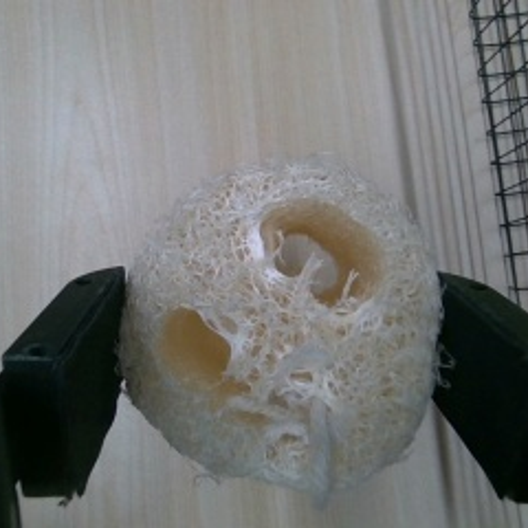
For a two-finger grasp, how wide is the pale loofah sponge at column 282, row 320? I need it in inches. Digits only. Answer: 2.2
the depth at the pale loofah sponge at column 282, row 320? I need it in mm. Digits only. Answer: 79
